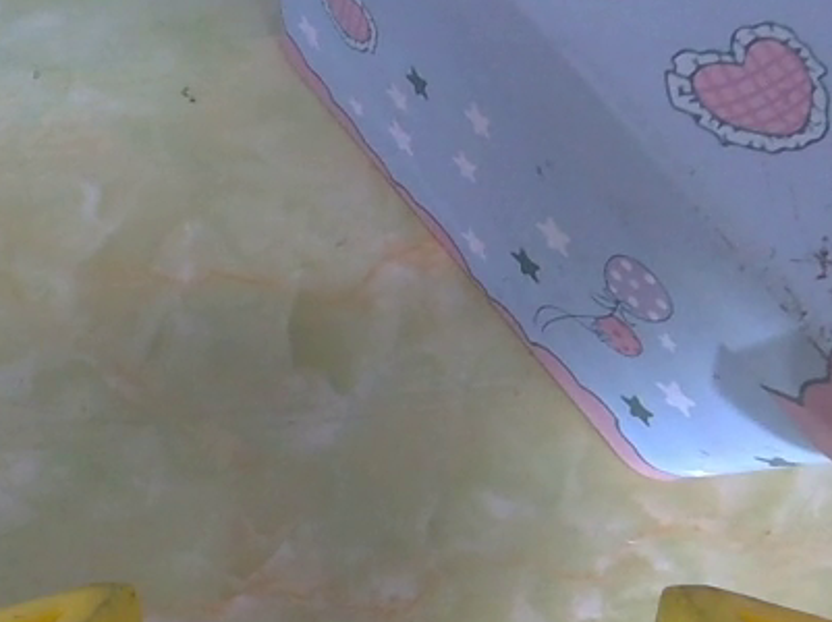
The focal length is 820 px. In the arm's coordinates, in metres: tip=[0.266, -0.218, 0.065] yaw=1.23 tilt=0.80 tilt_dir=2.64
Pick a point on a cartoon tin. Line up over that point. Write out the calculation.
Cartoon tin: pixel (658, 135)
Going straight down, the gripper lands at: (351, 567)
Offset right in the picture ≈ 0.023 m
Offset up in the picture ≈ 0.046 m
Picture right, in the arm's axes = (cos(yaw), sin(yaw)) = (cos(1.23), sin(1.23)) = (0.334, 0.942)
Picture up, in the arm's axes = (-sin(yaw), cos(yaw)) = (-0.942, 0.334)
Move = offset right * picture right + offset up * picture up = 0.023 * (0.334, 0.942) + 0.046 * (-0.942, 0.334) = (-0.036, 0.037) m
New position = tip + move = (0.266, -0.218) + (-0.036, 0.037) = (0.230, -0.181) m
Distance to move = sqrt((-0.036)^2 + 0.037^2) = 0.052 m
Lined up before the move (within 0.02 m)? 0.052 >= 0.02, so no
